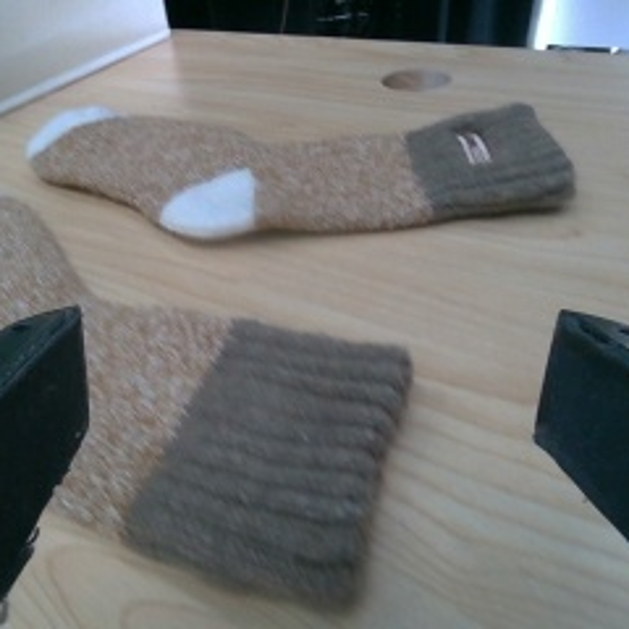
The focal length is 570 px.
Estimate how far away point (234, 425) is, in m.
0.171
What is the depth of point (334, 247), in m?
0.263
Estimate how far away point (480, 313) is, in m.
0.218
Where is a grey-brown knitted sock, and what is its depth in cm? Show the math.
Location: (216, 184)
Edges: (38, 174), (572, 171)
Size in the image = sqrt((572 - 38)^2 + (174 - 171)^2) = 534 px
Real size: about 28.8 cm
Depth = focal length * real size / size in the image = 570 * 28.8 / 534 = 30.7 cm
